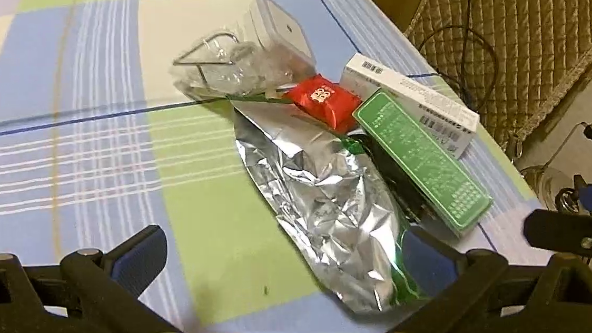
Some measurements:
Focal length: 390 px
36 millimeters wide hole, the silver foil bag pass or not nope
